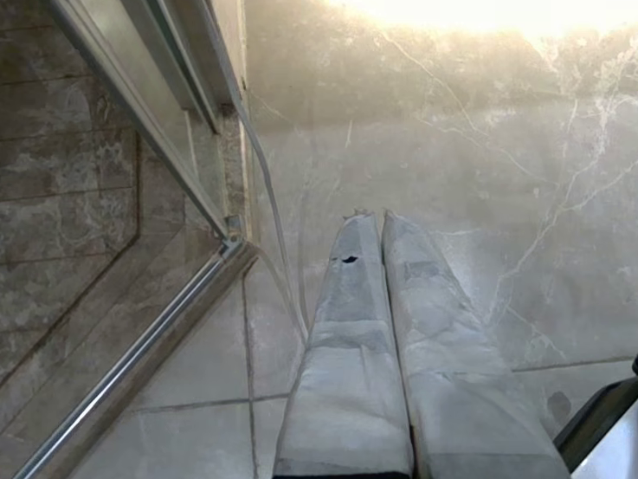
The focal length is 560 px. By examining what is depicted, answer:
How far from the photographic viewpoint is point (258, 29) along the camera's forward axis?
2.426 ft

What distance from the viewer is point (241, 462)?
1.920 ft

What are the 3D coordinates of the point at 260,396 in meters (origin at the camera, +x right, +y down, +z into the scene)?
(-0.064, 0.171, 0.605)

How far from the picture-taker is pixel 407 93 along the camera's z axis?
706 mm

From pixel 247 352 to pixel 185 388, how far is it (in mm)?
76

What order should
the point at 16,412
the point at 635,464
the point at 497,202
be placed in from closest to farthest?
1. the point at 635,464
2. the point at 16,412
3. the point at 497,202

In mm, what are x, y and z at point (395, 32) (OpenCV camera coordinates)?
(98, -266, 730)

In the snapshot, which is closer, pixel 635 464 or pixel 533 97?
pixel 635 464

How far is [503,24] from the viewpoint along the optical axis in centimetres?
72.7

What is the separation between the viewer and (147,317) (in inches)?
23.55

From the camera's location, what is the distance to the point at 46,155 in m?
0.676

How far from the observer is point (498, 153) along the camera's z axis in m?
0.679

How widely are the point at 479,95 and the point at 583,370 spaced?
13.72 inches

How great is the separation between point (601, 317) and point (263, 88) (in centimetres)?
48.5

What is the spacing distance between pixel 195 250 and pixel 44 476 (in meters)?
0.273

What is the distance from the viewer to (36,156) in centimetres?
67.5

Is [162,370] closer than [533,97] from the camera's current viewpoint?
Yes

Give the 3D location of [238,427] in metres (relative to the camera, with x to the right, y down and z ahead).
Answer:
(-0.086, 0.202, 0.595)

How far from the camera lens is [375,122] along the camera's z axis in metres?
0.697

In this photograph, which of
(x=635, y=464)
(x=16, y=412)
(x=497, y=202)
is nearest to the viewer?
(x=635, y=464)

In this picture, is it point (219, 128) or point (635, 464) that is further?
point (219, 128)

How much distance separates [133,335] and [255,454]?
0.590ft

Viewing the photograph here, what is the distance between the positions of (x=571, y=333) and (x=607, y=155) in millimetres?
224
